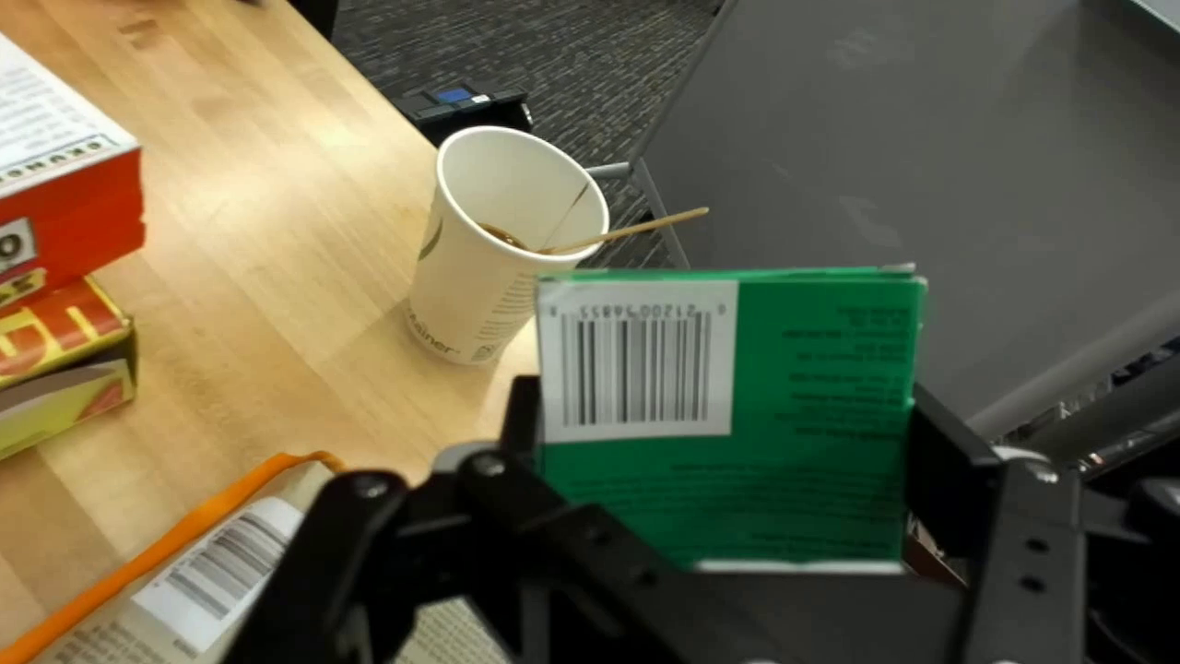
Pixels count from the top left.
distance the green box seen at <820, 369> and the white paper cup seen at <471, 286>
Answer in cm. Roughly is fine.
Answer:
roughly 21 cm
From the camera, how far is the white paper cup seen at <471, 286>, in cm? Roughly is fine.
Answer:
I'd say 32 cm.
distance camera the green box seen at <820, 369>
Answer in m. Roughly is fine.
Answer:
I'd estimate 0.15 m.
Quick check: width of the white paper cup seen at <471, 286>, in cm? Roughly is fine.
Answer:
I'd say 7 cm.
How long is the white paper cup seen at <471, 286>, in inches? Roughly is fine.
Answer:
Looks like 5 in.
